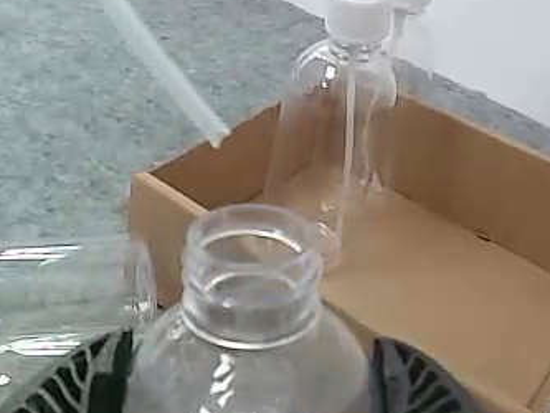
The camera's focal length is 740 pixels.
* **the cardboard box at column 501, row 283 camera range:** 34.2 cm
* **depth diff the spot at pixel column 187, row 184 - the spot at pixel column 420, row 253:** -4.7 cm
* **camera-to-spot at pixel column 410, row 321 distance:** 31.4 cm
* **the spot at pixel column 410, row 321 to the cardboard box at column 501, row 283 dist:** 5.6 cm
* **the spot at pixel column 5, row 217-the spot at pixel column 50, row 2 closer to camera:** The spot at pixel column 5, row 217
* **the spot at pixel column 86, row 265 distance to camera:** 30.7 cm
